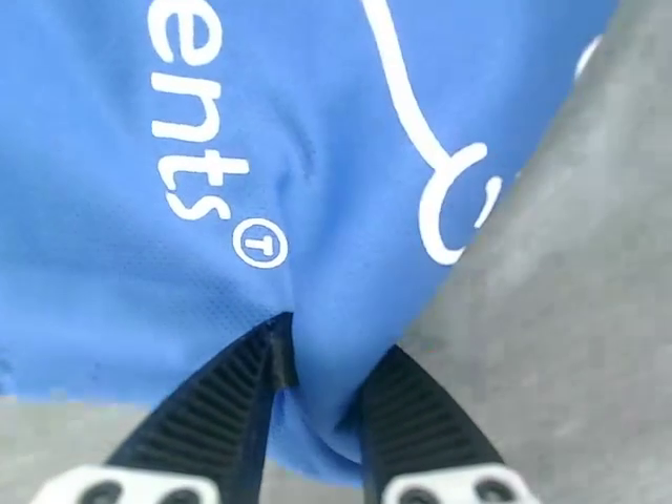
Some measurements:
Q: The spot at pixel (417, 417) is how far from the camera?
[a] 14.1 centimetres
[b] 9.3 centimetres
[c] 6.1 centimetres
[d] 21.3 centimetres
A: [b] 9.3 centimetres
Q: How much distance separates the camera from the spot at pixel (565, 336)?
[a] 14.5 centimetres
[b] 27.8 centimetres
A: [a] 14.5 centimetres
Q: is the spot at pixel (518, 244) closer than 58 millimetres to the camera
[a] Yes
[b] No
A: [b] No
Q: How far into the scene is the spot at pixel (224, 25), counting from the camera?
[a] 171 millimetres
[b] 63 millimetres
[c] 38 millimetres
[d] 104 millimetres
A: [d] 104 millimetres
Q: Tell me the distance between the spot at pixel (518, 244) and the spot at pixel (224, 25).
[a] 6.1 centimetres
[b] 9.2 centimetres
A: [b] 9.2 centimetres
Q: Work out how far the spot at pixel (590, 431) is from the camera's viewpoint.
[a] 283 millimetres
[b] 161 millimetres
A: [b] 161 millimetres
